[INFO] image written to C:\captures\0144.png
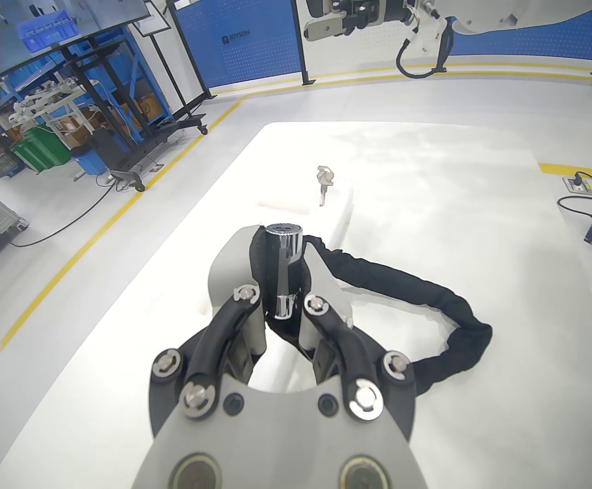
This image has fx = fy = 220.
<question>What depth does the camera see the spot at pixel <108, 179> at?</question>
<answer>Looks like 207 cm.</answer>
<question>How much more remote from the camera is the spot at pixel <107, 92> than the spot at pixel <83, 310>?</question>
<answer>I'd say 84 cm.</answer>
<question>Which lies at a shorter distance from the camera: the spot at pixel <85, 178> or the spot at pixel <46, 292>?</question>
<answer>I'd say the spot at pixel <46, 292>.</answer>
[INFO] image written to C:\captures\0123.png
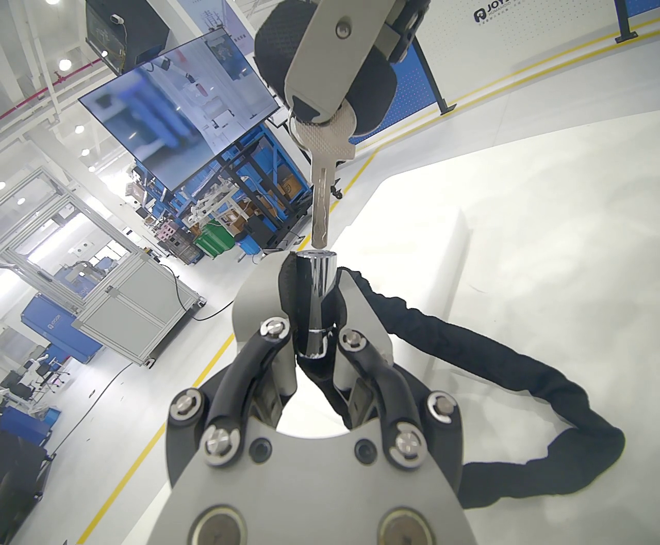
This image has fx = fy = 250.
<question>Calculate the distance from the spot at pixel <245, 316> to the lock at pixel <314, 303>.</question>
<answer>Looks like 3 cm.</answer>
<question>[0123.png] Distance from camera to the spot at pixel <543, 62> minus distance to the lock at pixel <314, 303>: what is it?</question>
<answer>That's about 167 cm.</answer>
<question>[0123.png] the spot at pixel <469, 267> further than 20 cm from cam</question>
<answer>yes</answer>
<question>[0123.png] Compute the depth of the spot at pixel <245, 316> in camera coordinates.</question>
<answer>Depth: 10 cm.</answer>
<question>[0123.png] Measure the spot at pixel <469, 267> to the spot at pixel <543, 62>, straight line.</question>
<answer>I get 285 cm.</answer>
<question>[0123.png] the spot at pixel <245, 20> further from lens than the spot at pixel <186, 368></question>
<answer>yes</answer>
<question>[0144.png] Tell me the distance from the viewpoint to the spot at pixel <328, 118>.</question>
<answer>About 188 cm.</answer>
